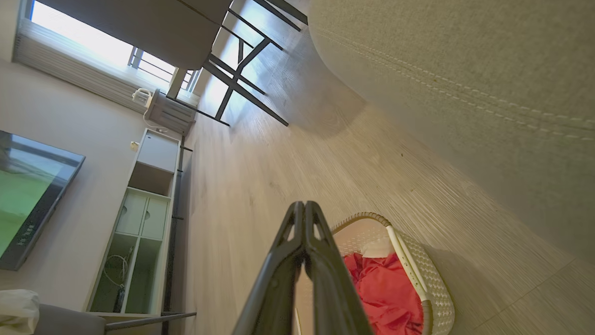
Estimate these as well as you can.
Operator: I need to know: is point 366,173 nearer the camera than the laundry basket at 434,293 is?
A. Yes
B. No
Robot: B
Operator: the depth at point 145,106?
A. 35 inches
B. 117 inches
C. 214 inches
D. 64 inches
Robot: B
Operator: Say whether point 245,155 sits closer to the lens than point 395,132 does.
A. Yes
B. No
Robot: B
Operator: Please tell me the depth of point 246,212 as seen from the camera.
A. 94 inches
B. 47 inches
Robot: B
